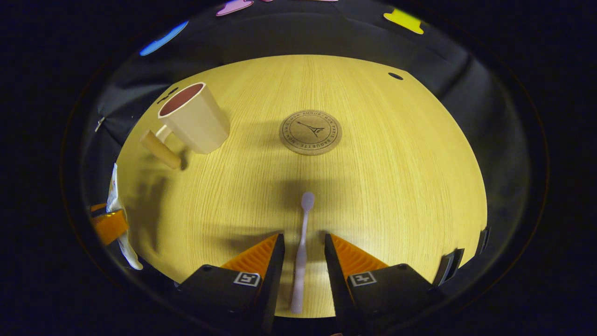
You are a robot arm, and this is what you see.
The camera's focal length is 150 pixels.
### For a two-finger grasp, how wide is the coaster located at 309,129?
Best guess: 9.1 cm.

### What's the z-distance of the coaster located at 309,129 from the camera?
Roughly 21.2 cm.

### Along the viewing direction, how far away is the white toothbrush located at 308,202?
Somewhere near 16.2 cm.

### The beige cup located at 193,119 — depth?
Around 13.7 cm.

